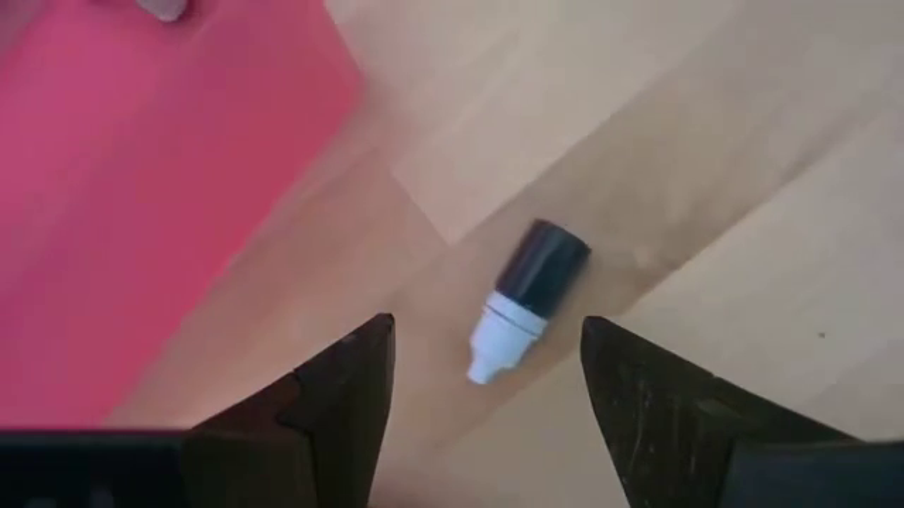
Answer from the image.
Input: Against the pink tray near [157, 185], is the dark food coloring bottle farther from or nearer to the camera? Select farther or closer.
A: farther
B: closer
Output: B: closer
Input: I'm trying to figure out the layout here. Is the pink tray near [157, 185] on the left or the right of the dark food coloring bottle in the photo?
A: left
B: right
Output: A: left
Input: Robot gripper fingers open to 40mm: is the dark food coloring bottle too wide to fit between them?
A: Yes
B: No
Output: B: No
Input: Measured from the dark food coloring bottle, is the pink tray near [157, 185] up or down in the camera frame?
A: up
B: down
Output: A: up
